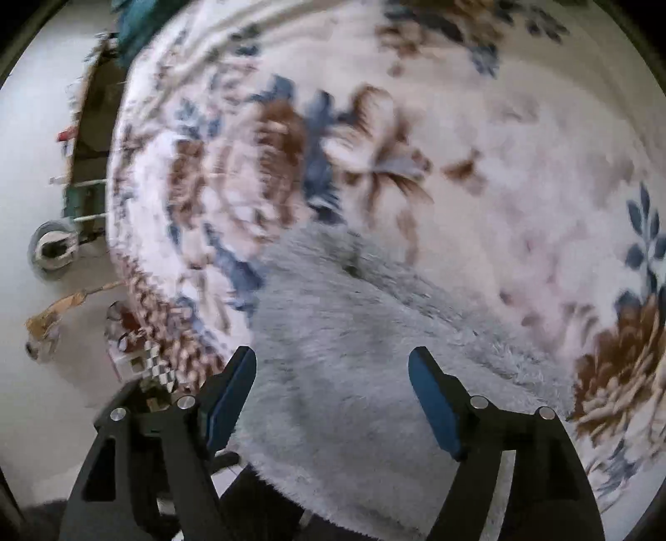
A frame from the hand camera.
**Question:** Can you measure the surface at <478, 407> to the surface at <177, 455>? Use centimetres. Leave out the unit.
**Answer:** 8.8

**Question:** How far is the surface at <513, 426> located from the surface at <192, 400>? Use centimetres. Leave out the unit.
**Answer:** 10.2

**Question:** Nearer to camera: the surface at <192, 400>, or the surface at <460, 477>?
**Answer:** surface at <460, 477>

**Question:** Quick sanity check: the surface at <434, 378> more than 4cm out from the camera? Return a boolean.
**Answer:** true

**Question:** i need the depth for the surface at <204, 400>
Use centimetres. Leave out the unit.
**Answer:** 6.8

**Question:** Distance of the surface at <177, 455> from the lens? Use centimetres. Leave out the unit.
**Answer:** 4.3

